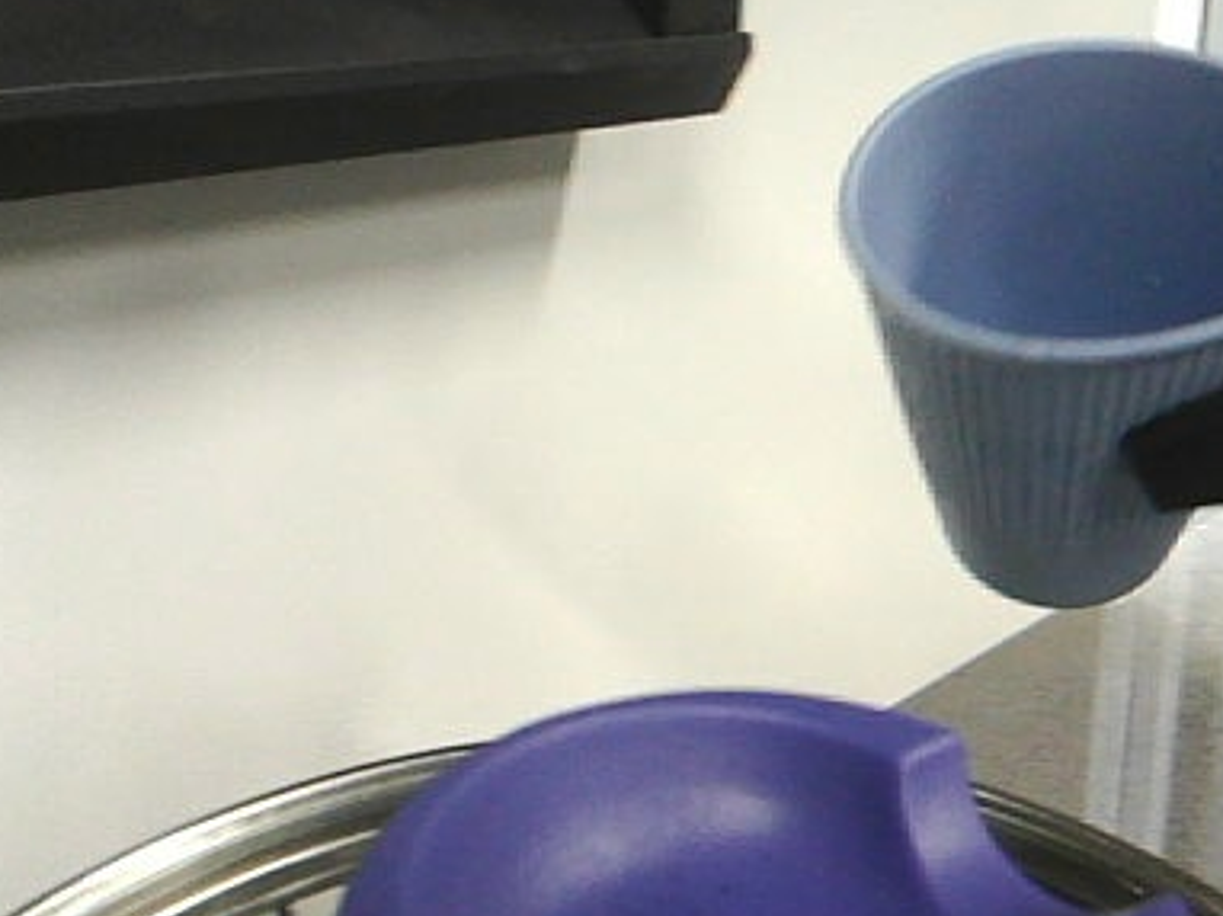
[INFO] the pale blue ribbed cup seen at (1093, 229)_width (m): 0.08
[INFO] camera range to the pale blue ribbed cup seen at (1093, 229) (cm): 32
